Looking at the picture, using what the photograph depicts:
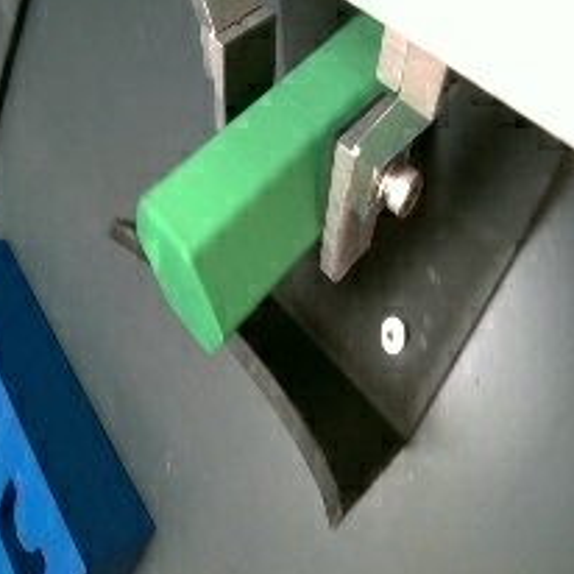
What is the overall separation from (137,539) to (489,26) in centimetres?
25.9

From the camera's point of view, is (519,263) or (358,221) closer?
(358,221)

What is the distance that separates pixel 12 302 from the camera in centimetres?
30.9

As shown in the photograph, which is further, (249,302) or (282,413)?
(282,413)

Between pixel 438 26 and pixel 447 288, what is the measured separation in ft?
0.376

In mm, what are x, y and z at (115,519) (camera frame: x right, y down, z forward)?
(-100, 102, 247)

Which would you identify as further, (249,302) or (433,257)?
(433,257)

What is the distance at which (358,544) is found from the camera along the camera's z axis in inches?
7.85

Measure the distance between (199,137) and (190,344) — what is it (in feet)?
0.292

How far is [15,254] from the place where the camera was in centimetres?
34.2

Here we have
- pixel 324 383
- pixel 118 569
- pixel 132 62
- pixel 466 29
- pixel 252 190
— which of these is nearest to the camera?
pixel 466 29

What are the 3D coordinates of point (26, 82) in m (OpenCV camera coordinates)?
(-0.210, -0.124, 0.337)

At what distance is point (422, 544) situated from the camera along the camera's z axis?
0.186 m

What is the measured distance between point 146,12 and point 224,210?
7.96 inches

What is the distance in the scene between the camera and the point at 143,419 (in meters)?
0.268

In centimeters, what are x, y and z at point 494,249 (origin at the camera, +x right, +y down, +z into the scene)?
(7.8, -1.1, 16.8)

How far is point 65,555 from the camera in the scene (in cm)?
22.6

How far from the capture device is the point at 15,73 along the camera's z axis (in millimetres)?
345

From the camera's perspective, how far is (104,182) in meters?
0.288

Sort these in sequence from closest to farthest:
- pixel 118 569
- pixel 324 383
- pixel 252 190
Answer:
pixel 252 190, pixel 324 383, pixel 118 569

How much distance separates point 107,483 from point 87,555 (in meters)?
0.040

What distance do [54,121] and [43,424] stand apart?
6.71 inches

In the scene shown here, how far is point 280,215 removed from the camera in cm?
13.1
